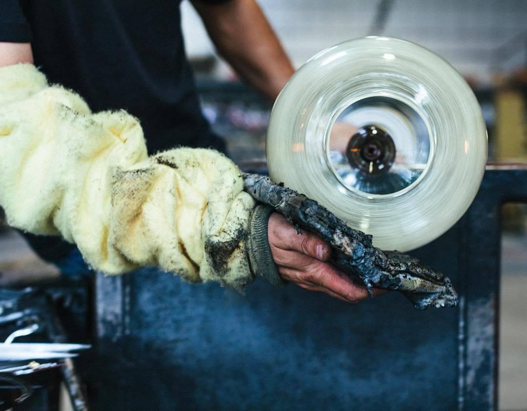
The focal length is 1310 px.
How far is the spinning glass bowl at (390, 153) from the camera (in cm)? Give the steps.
Edge pixels: (291, 78), (475, 196)
Actual span ≈ 23.4 cm
Apparent span = sqrt((475 - 291)^2 + (196 - 78)^2) = 219 px
Distance from the camera = focal length * actual span / apparent span = 1310 * 23.4 / 219 = 140.0 cm
